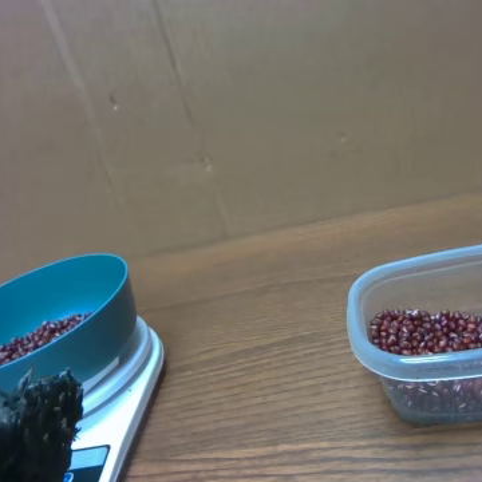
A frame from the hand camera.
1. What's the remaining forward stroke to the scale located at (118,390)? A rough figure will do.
approx. 20 centimeters
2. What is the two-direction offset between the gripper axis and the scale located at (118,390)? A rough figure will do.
14 centimeters left; 19 centimeters down
